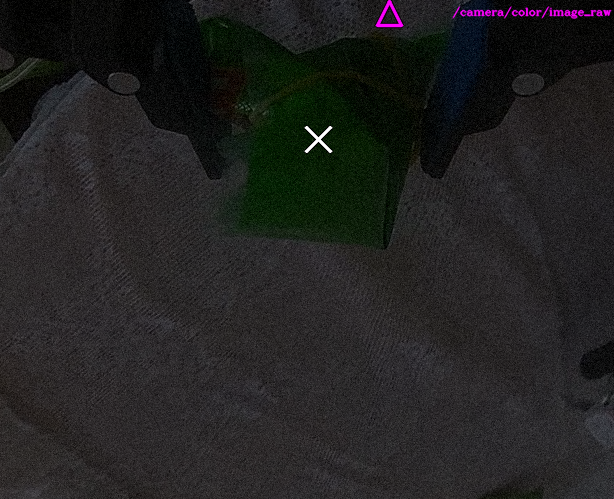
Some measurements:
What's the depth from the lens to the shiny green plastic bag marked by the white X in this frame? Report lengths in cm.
9.3

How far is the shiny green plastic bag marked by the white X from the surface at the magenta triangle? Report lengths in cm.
11.7

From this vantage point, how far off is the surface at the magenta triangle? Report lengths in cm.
17.1

